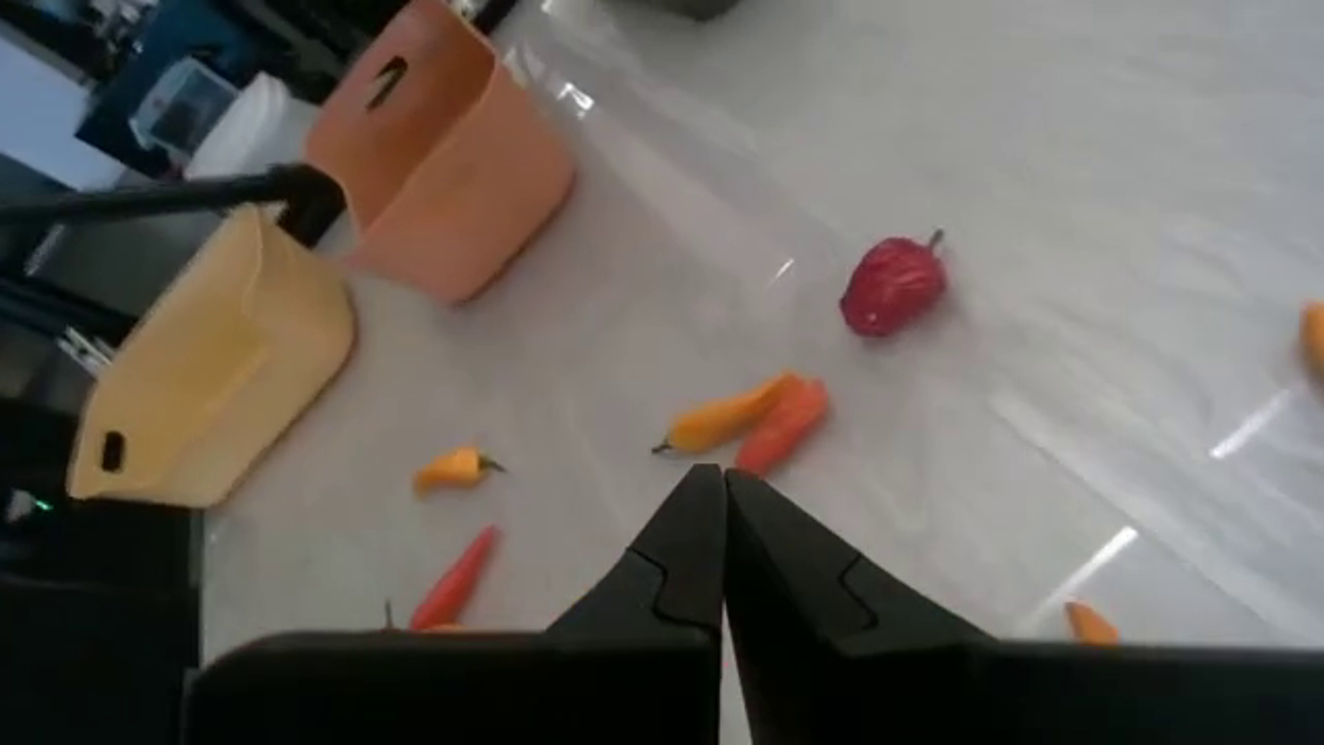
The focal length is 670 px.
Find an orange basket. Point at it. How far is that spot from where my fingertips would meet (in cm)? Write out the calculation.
Where the fingertips would meet: at (727, 493), depth ≈ 10.9 cm
Orange basket: at (420, 114), depth ≈ 49.0 cm
Forward = object depth − fingertip depth = 49.0 − 10.9 = 38.1 cm
Right of the fingertips ≈ -18.8 cm
Down from the fingertips ≈ -21.2 cm
Total distance = √(forward² + right² + down²) = √(38.1² + (-18.8)² + (-21.2)²) = 47.5 cm
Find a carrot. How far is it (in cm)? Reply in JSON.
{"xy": [793, 421], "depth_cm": 23.3}
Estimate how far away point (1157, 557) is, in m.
0.170
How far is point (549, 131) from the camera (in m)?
0.368
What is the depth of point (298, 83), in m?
2.325
